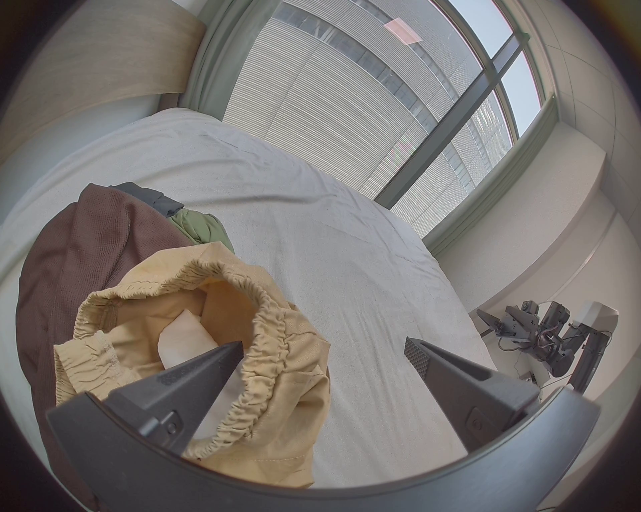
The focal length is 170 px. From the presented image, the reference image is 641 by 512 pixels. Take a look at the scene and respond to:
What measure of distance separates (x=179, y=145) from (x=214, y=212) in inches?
12.80

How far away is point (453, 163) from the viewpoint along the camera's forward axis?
1.149 m

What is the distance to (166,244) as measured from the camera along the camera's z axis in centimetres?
15.8

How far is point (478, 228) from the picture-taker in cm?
146.6

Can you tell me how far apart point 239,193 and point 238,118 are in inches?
31.30

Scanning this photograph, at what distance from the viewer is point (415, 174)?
3.797 ft

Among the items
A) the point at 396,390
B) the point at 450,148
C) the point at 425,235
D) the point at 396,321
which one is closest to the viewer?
the point at 396,390

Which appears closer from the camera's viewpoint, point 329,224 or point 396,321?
point 396,321

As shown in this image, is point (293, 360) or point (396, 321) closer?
point (293, 360)

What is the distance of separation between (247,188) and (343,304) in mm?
368

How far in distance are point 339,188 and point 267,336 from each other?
941 millimetres

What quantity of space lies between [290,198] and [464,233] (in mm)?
2000

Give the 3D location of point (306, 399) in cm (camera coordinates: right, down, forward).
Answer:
(-1.0, 10.7, 10.5)

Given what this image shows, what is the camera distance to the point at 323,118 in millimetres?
890

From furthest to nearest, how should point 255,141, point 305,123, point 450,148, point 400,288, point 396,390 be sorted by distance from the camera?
point 450,148
point 305,123
point 255,141
point 400,288
point 396,390

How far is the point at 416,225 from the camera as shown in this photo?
159.2 centimetres

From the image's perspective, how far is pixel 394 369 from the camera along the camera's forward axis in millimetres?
298

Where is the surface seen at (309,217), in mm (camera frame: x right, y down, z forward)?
(-30, -113, 497)

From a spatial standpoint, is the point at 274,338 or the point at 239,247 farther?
the point at 239,247

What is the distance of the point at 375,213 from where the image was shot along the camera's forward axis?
3.224 feet

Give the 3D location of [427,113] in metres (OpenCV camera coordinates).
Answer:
(0.791, -1.063, 0.917)

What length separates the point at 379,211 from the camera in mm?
1092

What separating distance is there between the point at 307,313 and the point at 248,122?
1094 mm
